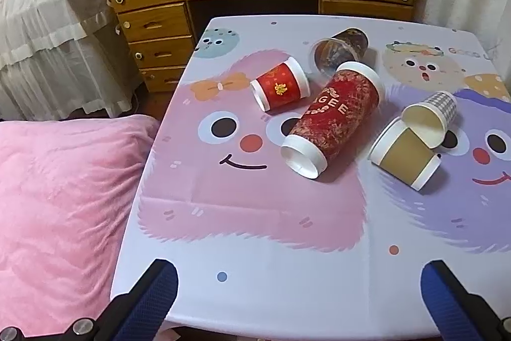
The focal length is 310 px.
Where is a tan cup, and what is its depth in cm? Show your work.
Position in the image: (399, 153)
Endpoints: (391, 174), (419, 137)
Apparent size = √((419 − 391)² + (174 − 137)²) = 46 px
Physical size ≈ 6.5 cm
Depth = focal length × physical size / apparent size = 310 × 6.5 / 46 = 43.8 cm
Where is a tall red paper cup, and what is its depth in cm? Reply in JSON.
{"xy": [352, 94], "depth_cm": 43.1}
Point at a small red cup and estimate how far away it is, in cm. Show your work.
Position in the image: (283, 85)
Endpoints: (256, 100), (304, 73)
Apparent size = √((304 − 256)² + (100 − 73)²) = 55 px
Physical size ≈ 8.9 cm
Depth = focal length × physical size / apparent size = 310 × 8.9 / 55 = 50.2 cm
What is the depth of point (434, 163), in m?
0.40
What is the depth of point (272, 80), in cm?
48.3
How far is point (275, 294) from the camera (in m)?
0.36
